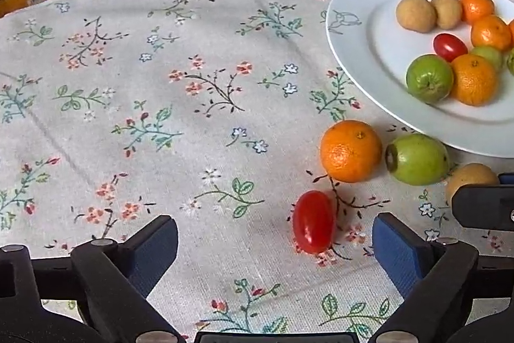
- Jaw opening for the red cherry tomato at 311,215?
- Something like 2.0 cm.
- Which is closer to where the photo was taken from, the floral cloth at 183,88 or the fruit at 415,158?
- That's the fruit.
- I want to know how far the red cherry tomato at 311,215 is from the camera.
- It's about 18.7 cm away.
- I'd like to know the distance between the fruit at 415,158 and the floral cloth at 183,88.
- ~14.9 cm
